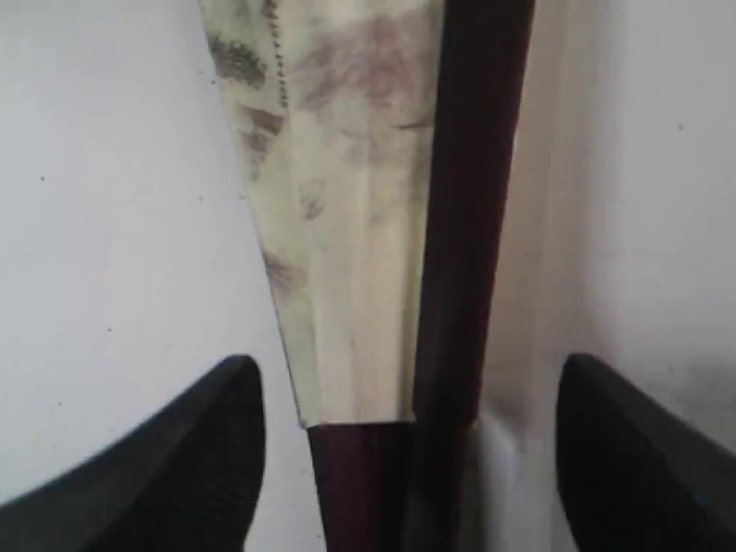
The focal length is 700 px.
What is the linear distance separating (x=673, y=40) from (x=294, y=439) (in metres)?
0.130

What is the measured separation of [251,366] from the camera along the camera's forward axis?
112mm

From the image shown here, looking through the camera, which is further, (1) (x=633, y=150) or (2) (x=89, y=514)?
(1) (x=633, y=150)

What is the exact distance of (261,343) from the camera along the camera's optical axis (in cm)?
19.4

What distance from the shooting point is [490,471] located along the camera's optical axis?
0.477 feet

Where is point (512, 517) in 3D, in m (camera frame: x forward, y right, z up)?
(0.142, 0.029, -0.049)

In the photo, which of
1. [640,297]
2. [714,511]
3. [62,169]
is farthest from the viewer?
[62,169]

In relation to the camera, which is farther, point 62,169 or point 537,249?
point 62,169

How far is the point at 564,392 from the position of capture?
111 millimetres

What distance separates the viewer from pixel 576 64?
13.8 centimetres

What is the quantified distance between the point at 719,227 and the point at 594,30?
0.156ft

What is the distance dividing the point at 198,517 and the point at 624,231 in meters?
0.089

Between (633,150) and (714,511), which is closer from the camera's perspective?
(714,511)

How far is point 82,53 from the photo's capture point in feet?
0.858

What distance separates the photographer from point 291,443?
18.5 centimetres

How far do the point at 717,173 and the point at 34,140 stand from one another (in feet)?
0.829

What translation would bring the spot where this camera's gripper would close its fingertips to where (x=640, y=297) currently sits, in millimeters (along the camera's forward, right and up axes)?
(4, 44, 18)

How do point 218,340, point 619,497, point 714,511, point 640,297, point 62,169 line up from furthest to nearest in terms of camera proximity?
point 62,169, point 218,340, point 640,297, point 619,497, point 714,511

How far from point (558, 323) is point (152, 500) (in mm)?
88

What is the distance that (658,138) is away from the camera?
4.99 inches

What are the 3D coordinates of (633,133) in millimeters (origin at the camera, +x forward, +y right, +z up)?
(130, 51, 27)

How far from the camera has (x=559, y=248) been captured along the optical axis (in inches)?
5.46

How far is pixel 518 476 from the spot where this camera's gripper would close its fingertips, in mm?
35

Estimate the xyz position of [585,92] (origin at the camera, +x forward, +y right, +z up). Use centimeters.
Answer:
(13.7, 4.4, 3.7)

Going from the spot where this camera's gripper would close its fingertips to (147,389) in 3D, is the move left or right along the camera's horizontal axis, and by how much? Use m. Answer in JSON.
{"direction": "left", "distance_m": 0.076}

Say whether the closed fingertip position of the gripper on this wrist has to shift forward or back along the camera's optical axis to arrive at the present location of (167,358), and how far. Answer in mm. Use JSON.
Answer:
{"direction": "forward", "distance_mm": 98}

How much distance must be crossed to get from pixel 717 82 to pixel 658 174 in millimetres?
19
